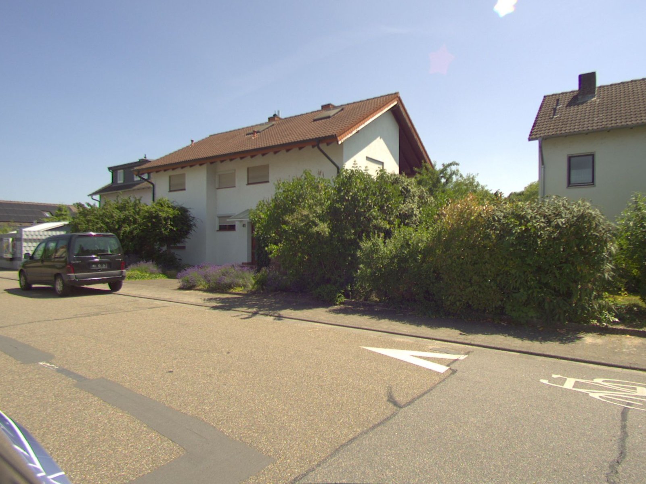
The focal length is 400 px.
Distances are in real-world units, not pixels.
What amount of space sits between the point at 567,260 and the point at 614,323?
1210 mm

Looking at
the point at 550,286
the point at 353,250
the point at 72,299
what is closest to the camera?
the point at 550,286

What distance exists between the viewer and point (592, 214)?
6471 millimetres

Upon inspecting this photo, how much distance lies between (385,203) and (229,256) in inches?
464

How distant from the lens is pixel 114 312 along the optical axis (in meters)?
9.41

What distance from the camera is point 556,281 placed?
22.2 feet

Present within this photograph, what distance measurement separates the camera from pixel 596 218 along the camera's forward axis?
6396 millimetres

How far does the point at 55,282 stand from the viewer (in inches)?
473

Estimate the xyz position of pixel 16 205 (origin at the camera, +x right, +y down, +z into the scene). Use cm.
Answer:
(-4187, -478, 5723)

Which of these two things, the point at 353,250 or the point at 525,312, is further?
the point at 353,250

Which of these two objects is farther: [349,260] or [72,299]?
[72,299]

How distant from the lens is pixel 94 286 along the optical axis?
1217 cm

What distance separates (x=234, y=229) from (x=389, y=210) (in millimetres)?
11842

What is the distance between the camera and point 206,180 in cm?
2071

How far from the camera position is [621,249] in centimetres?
641

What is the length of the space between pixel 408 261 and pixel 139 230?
50.5 feet

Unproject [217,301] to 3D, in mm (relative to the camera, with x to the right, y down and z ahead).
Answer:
(-2842, 1573, 11066)

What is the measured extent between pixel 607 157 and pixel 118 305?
1728 centimetres

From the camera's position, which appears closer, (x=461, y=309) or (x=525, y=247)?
(x=525, y=247)

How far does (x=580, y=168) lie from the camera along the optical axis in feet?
50.7

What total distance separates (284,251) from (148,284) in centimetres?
661

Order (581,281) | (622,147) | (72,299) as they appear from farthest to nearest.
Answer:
(622,147), (72,299), (581,281)

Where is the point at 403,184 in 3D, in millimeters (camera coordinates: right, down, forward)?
(2504, -1738, 12360)
